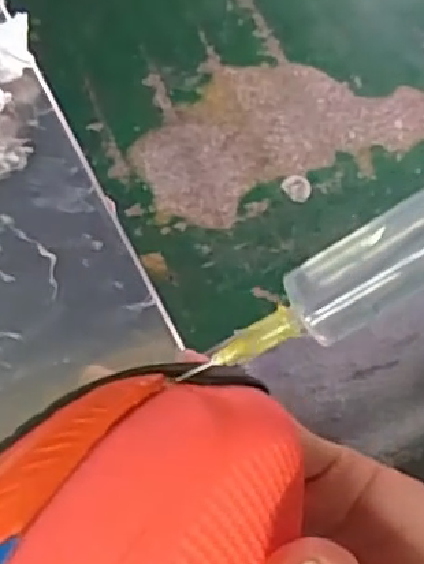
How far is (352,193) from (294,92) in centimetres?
22.0

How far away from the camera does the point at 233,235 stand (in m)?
1.140

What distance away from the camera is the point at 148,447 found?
0.153 meters

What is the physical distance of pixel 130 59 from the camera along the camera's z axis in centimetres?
128.9

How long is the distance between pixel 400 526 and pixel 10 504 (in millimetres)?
123

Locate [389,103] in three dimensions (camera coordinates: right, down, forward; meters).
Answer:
(0.292, -0.295, 1.264)

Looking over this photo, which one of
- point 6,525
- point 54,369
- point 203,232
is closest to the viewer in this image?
point 6,525

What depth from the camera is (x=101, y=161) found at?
1.195 meters

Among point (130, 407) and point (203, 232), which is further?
point (203, 232)

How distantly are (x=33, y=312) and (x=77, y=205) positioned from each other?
0.049m

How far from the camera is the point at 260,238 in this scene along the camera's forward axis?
3.725 ft

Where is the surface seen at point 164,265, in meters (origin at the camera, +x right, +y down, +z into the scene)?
(-0.066, -0.024, 1.110)

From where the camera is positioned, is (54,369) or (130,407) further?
(54,369)

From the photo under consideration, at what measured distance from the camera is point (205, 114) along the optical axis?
1.246 meters

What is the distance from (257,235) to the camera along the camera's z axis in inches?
44.84

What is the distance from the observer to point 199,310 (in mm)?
1083

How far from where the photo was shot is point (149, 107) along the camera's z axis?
124.1 cm

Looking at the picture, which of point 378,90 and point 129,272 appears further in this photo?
point 378,90

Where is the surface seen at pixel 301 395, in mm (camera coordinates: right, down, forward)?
(43, 54, 377)

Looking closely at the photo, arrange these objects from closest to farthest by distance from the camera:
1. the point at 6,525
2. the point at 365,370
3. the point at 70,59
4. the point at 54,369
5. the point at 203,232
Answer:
the point at 6,525, the point at 54,369, the point at 365,370, the point at 203,232, the point at 70,59

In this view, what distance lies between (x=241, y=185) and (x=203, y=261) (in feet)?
0.511

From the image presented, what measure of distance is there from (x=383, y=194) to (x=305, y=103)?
9.03 inches

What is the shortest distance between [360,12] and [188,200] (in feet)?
1.616
